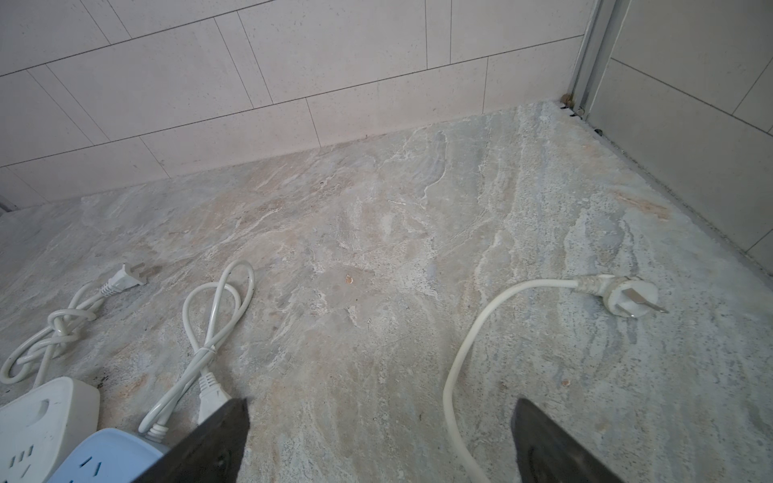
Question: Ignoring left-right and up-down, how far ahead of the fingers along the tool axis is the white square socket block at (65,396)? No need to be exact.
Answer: I'd say 0.10 m.

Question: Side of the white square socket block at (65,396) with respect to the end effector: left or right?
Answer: left

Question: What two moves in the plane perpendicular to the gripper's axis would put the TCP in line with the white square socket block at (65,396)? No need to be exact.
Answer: Move 0.26 m to the left and 0.12 m down.

